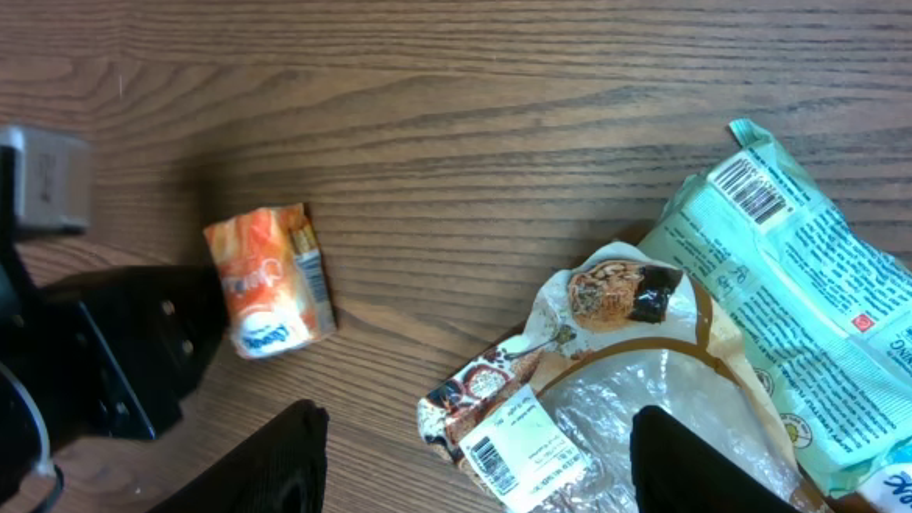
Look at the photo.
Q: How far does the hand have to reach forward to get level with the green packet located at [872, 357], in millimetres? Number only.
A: 64
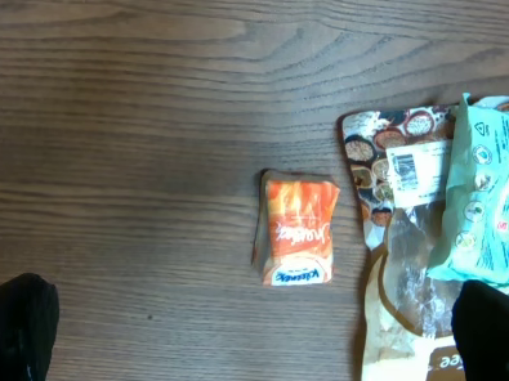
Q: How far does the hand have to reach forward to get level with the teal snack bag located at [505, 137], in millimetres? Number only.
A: 169
